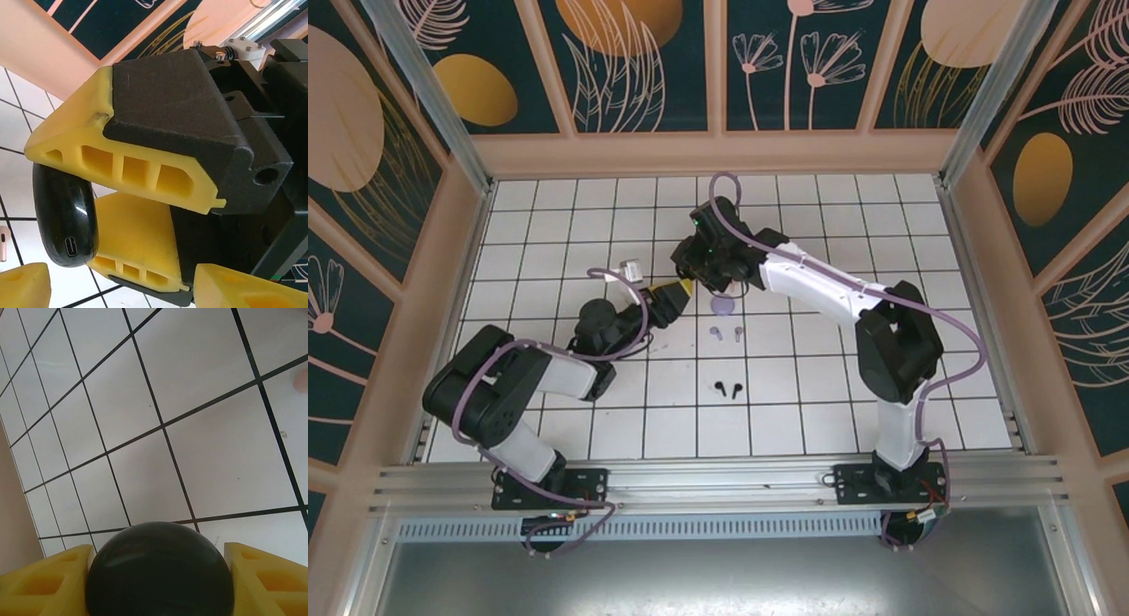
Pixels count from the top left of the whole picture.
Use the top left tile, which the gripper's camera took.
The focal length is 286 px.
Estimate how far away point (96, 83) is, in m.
0.091
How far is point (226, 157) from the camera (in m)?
0.068
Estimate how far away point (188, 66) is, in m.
0.094
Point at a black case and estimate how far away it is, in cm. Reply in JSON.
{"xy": [64, 214], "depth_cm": 9.1}
